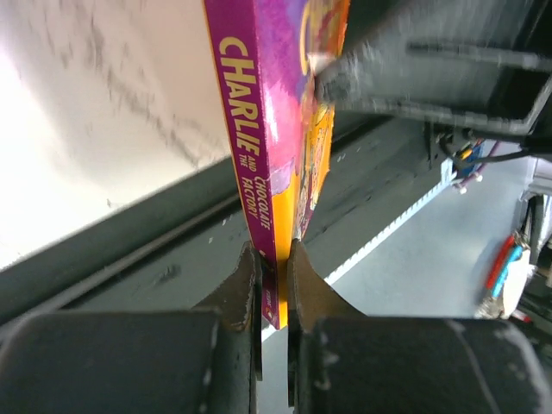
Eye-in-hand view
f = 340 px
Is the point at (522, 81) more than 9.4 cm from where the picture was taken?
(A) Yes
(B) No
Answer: (A) Yes
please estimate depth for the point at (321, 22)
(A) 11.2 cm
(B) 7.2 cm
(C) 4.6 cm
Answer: (A) 11.2 cm
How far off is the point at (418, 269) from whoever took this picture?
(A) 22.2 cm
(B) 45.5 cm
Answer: (B) 45.5 cm
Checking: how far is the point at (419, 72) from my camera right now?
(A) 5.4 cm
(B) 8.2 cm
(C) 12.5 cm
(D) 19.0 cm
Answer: (C) 12.5 cm
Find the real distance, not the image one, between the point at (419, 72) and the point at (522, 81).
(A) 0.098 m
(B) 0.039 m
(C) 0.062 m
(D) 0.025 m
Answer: (B) 0.039 m
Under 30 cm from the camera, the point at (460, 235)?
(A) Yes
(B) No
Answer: (B) No
